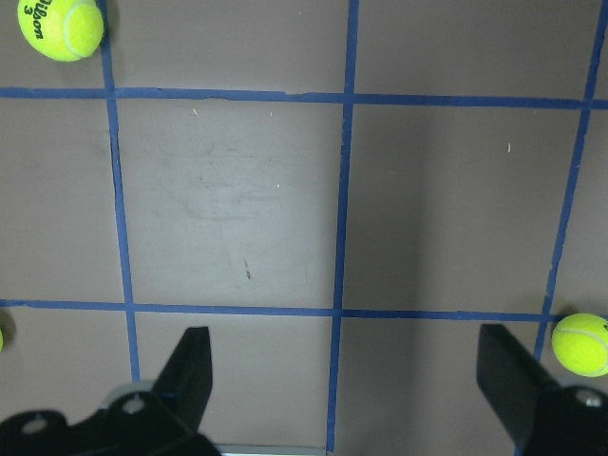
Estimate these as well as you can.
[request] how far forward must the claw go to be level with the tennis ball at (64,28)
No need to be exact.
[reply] 242 mm
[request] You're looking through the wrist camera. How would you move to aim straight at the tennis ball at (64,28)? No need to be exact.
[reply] left by 223 mm, up by 156 mm
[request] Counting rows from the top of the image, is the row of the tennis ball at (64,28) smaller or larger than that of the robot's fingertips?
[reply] smaller
